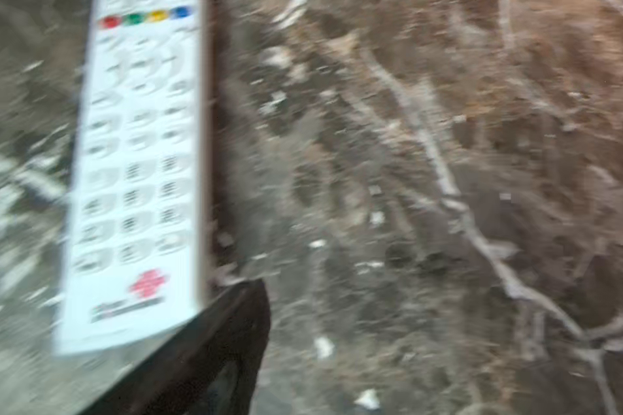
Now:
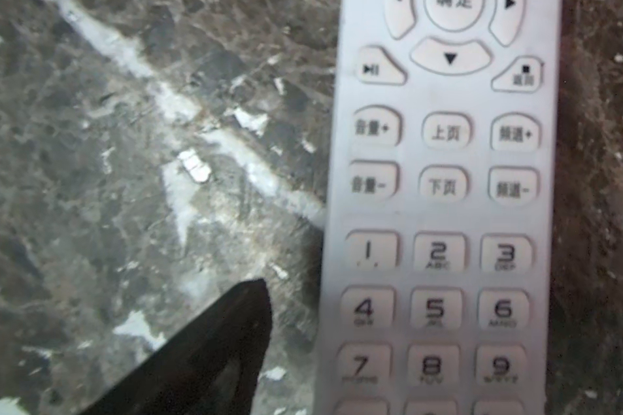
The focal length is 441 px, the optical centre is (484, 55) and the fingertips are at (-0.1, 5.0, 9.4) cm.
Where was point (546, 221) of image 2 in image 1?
[199, 149]
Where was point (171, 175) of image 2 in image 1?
out of view
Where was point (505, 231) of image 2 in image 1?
[172, 153]
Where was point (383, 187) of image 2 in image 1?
[104, 149]
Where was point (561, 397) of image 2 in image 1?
[241, 263]
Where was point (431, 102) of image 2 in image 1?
[132, 108]
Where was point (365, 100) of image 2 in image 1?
[95, 115]
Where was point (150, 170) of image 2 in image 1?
out of view
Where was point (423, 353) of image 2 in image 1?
[126, 219]
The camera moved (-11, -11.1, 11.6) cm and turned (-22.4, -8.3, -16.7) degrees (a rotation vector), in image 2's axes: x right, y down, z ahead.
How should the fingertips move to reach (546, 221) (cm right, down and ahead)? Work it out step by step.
Match in image 1: (199, 149)
Lens distortion: small
With the camera's turn undone = (199, 149) rotated by (22.4, 8.3, 16.7) degrees = (286, -97)
Parallax in y = -97 - 221 = -318 px
Pixels from centre = -97 - 55 = -152 px
Depth = (focal length * move down - pixels from centre * move ahead) / parallax = (441 * (-11.1) - (-152) * 11.6) / (-318) = (-4895.1 - (-1763.2)) / (-318) = -3131.9 / (-318) = 9.8 cm
Right of the camera ~ 1.4 cm
Down from the camera ~ 3.5 cm
Offset = (right, down, depth) - fingertips = (1.4, 3.5, 9.8) - (-0.1, 5.0, 9.4) = (1.5, -1.5, 0.4) cm
Between the fingers? maybe
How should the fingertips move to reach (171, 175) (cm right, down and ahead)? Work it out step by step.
Match in image 1: out of view, so can't triangulate
Estimated depth ~ 10.8 cm
Right of the camera ~ -7.7 cm
Down from the camera ~ 2.7 cm
Offset = (right, down, depth) - fingertips = (-7.7, 2.7, 10.8) - (-0.1, 5.0, 9.4) = (-7.6, -2.3, 1.4) cm
Between the fingers? no
